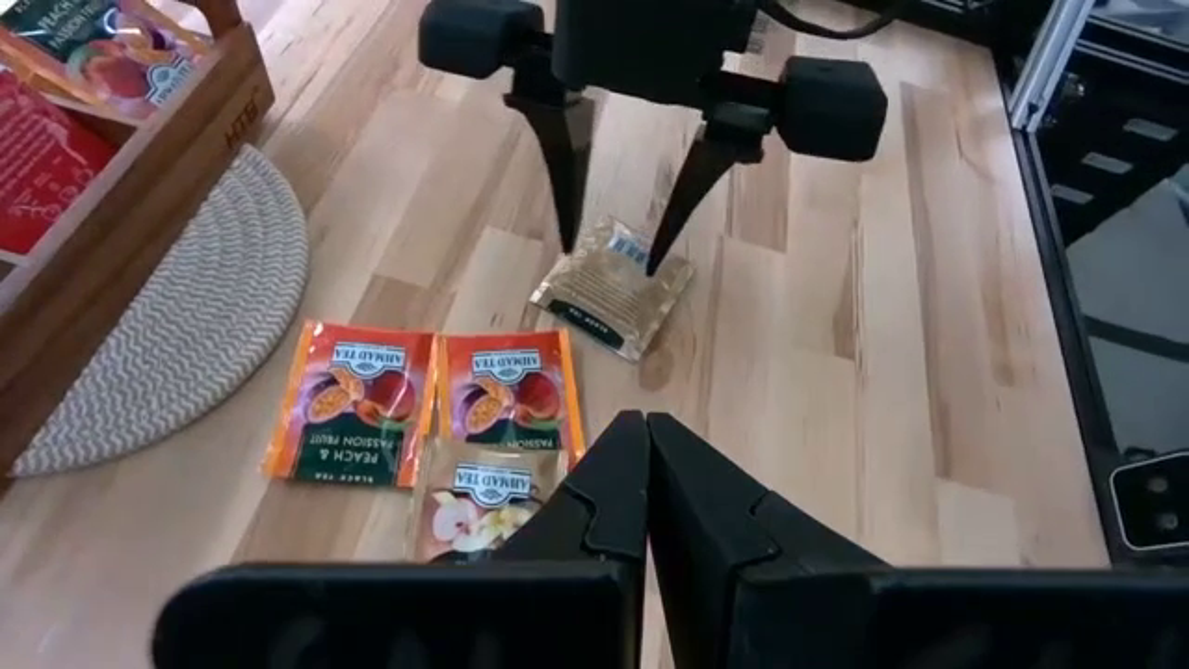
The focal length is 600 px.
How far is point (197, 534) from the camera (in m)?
0.24
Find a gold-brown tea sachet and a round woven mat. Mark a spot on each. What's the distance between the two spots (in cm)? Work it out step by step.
Gold-brown tea sachet: pixel (614, 294), depth ≈ 32.9 cm
Round woven mat: pixel (168, 318), depth ≈ 27.0 cm
Gap across the image ≈ 20.4 cm
Depth gap = 32.9 − 27.0 = 5.9 cm
Distance = √(gap across the image² + depth gap²) = √(20.4² + 5.9²) = 21.2 cm
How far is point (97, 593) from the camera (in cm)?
22.1
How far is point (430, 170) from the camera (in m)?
0.35
